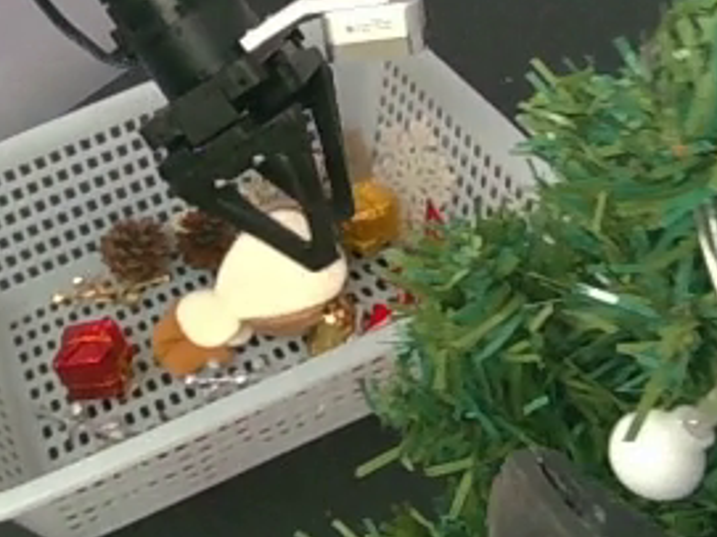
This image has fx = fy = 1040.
Let me know the depth of the point at <183, 130>. Give it in inches. A rough figure will do. Return JSON.
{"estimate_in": 17}

Let me know the depth of the point at <165, 329>. Give it in inches. A rough figure will do. Return JSON.
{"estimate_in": 25}

Let me know the depth of the point at <297, 178>. Give it in inches. A rough figure will do. Return JSON.
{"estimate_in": 18}

